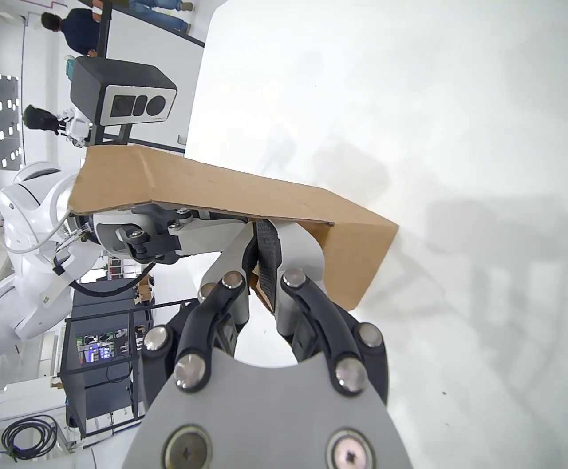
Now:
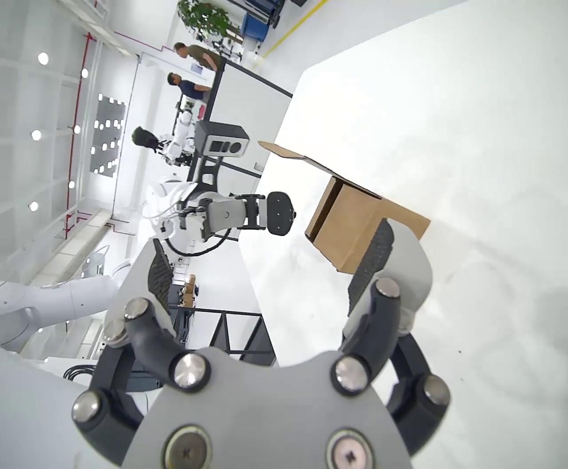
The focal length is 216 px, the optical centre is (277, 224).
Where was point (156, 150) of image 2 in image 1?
[58, 131]
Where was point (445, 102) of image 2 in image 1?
[405, 40]
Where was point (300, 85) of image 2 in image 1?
[213, 29]
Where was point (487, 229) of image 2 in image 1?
[479, 238]
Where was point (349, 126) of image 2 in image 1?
[276, 82]
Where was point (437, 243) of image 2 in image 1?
[407, 252]
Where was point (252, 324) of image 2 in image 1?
hidden
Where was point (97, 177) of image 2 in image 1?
[3, 173]
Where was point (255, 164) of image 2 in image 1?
[178, 136]
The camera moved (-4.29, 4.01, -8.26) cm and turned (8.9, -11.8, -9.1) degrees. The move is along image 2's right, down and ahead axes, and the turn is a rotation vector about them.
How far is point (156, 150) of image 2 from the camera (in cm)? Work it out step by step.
Same point in image 1: (58, 131)
Lens distortion: too large to triangulate
Estimated depth: about 214.0 cm
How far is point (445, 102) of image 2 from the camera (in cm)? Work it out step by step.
Same point in image 1: (405, 40)
Lens distortion: too large to triangulate
Estimated depth: about 22.6 cm
